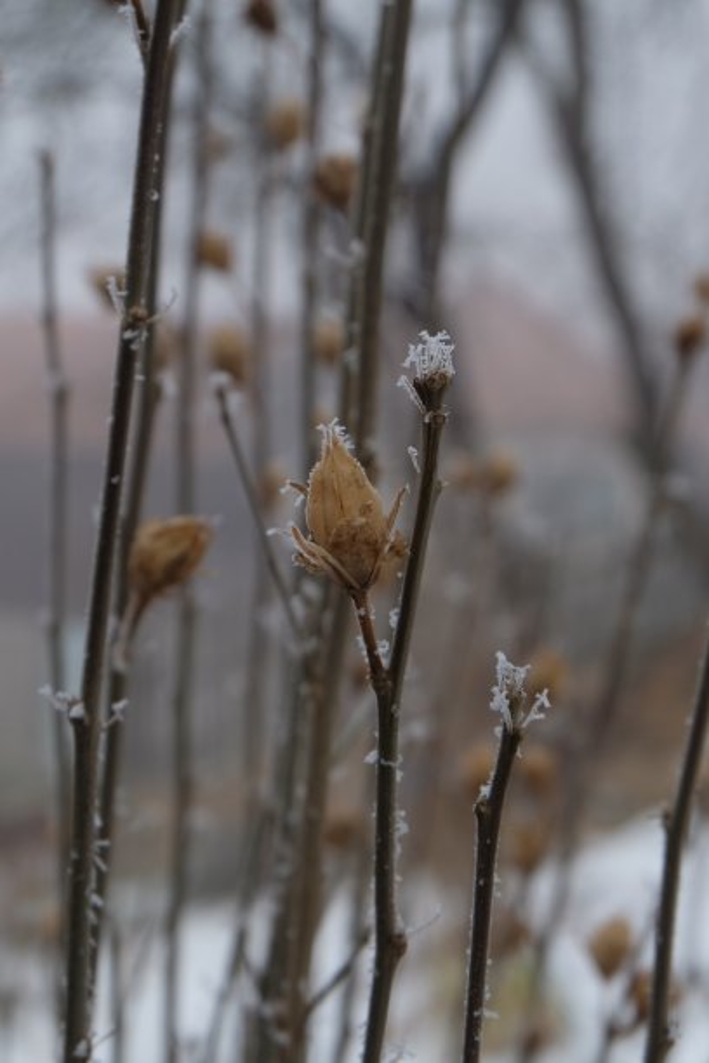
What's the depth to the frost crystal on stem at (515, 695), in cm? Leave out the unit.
28.2
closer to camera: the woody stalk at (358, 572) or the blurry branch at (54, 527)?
woody stalk
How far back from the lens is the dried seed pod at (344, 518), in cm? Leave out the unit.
29.5
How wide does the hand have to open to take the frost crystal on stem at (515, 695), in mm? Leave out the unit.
8
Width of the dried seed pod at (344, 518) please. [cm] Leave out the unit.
1.6
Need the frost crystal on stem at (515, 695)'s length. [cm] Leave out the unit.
1.1
